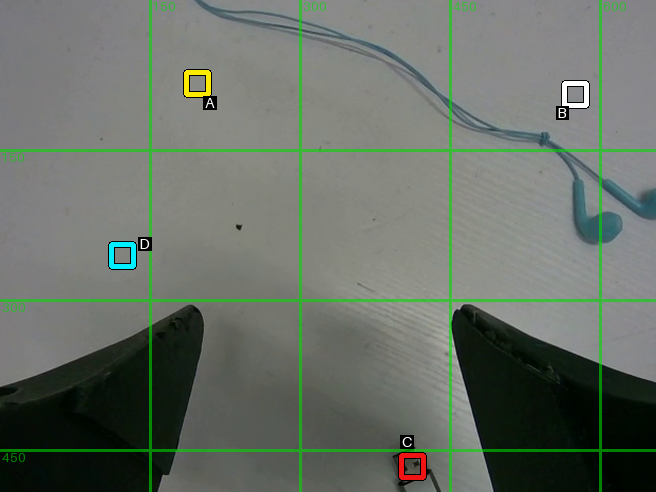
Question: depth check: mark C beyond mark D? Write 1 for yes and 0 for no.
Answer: 0

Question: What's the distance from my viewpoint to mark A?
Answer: 0.252 meters

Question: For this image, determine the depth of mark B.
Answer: 0.233 meters

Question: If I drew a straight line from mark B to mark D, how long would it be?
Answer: 0.271 meters

